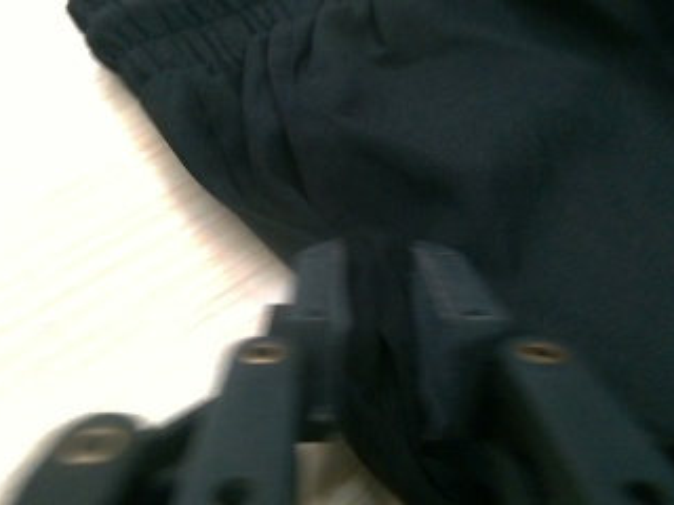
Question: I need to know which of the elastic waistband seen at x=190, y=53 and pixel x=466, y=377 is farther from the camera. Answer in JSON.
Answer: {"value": "elastic waistband seen at x=190, y=53"}

